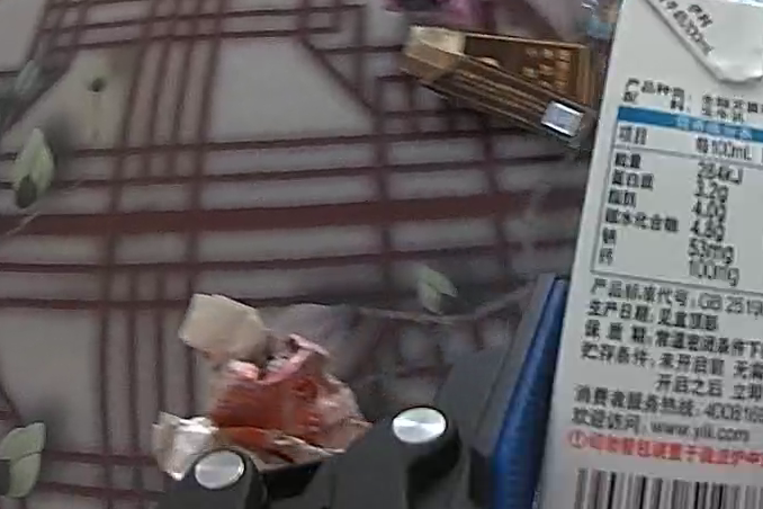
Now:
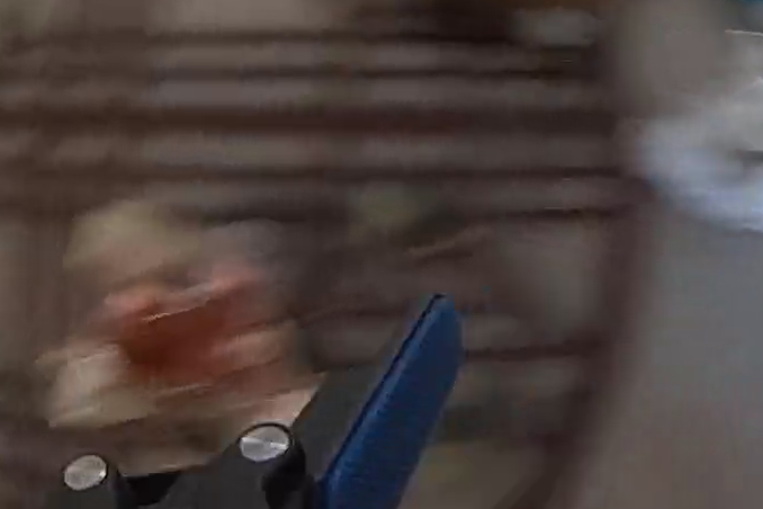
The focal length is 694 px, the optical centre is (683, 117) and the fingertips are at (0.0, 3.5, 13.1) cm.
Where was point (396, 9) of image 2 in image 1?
[426, 106]
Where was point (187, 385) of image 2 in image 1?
[275, 442]
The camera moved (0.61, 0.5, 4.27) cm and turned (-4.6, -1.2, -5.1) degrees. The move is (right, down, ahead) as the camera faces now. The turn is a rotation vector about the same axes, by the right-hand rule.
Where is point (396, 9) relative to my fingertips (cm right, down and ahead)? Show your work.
Match in image 1: (426, 106)
Lens distortion: too large to triangulate
Depth ~ 26.3 cm
Right of the camera ~ -11.7 cm
Down from the camera ~ -4.4 cm
Offset = (right, down, depth) - fingertips = (-11.7, -4.4, 26.3) - (0.0, 3.5, 13.1) = (-11.7, -7.9, 13.2) cm
Between the fingers? no
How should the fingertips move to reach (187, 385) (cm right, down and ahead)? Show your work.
Match in image 1: (275, 442)
Lens distortion: too large to triangulate
Depth ~ 14.0 cm
Right of the camera ~ -13.3 cm
Down from the camera ~ 7.2 cm
Offset = (right, down, depth) - fingertips = (-13.3, 7.2, 14.0) - (0.0, 3.5, 13.1) = (-13.3, 3.7, 0.9) cm
Between the fingers? no
